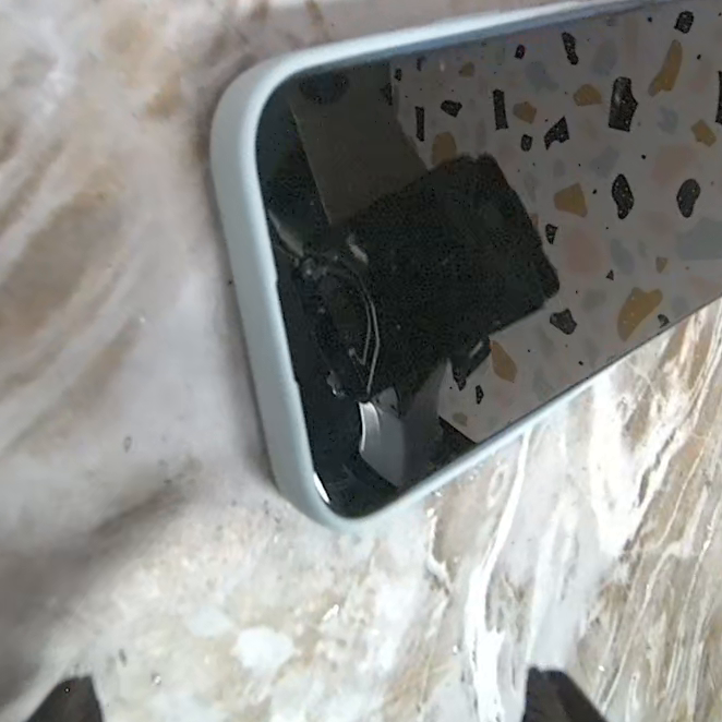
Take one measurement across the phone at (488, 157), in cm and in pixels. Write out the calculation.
Physical span ~ 7.2 cm
Edges: (462, 19), (539, 414)
Span in the image = sqrt((539 - 462)**2 + (414 - 19)**2) = 402 px
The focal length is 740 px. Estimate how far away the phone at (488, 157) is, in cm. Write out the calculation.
Distance from the camera = focal length * physical span / span in the image = 740 * 7.2 / 402 = 13.3 cm
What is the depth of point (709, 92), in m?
0.181
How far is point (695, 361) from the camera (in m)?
0.219
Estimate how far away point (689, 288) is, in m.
0.182
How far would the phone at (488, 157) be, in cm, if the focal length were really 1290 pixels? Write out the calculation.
Distance from the camera = focal length * physical span / span in the image = 1290 * 7.2 / 402 = 23.1 cm
